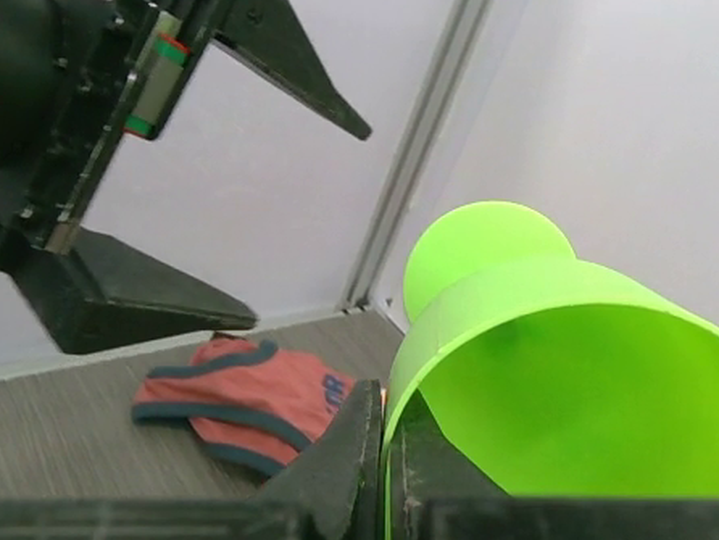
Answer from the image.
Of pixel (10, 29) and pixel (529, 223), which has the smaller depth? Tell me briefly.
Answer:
Pixel (10, 29) is nearer the lens.
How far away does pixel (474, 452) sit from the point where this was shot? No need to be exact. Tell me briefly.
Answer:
0.17 m, roughly.
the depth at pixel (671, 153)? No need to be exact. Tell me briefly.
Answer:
That's 0.57 m.
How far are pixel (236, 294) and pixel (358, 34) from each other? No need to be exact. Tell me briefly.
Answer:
Close to 0.33 m.
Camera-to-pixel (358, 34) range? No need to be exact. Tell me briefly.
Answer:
About 0.66 m.
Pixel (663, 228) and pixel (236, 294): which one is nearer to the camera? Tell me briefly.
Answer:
Pixel (663, 228) is closer to the camera.
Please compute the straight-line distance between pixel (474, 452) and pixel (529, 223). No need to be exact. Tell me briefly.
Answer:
Roughly 0.11 m.
